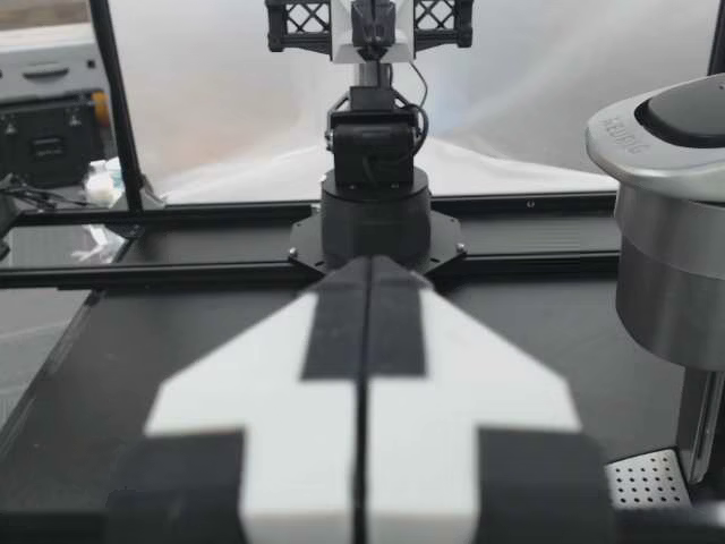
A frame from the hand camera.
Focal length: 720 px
Question: Say how much deeper the spot at pixel 180,265 sits than the spot at pixel 19,444.
Answer: 24.8 centimetres

Question: Measure the spot at pixel 128,70 to the spot at pixel 45,393, straight line.
Answer: 44.7 centimetres

Question: Range to the spot at pixel 316,195?
Answer: 99.9 centimetres

Question: Please determine how far apart the spot at pixel 19,444 and the spot at pixel 527,171 are.
Answer: 72.8 centimetres

Question: The spot at pixel 45,393 or the spot at pixel 527,171, which one's closer?
Answer: the spot at pixel 45,393

Question: Roughly how far is the spot at pixel 316,195 from the spot at pixel 180,265 in the actual scene?
Answer: 24.5 centimetres

Question: What's the depth of the spot at pixel 128,70 in this frame?
Answer: 90.2 centimetres

Question: In this picture, how far from the camera is the spot at pixel 202,134?
Answer: 95.6 centimetres

